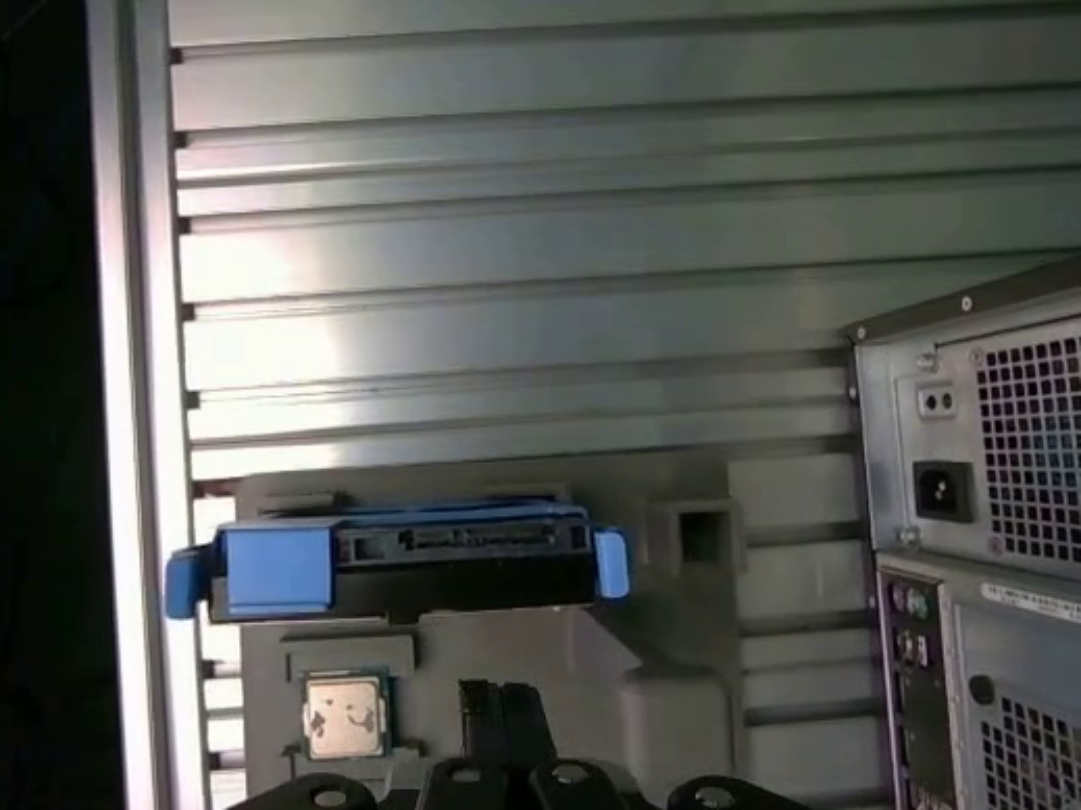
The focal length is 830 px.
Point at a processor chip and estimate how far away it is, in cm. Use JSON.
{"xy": [342, 702], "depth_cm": 34.3}
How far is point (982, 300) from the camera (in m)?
0.28
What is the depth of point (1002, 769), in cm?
29.0
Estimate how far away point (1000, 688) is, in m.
0.28
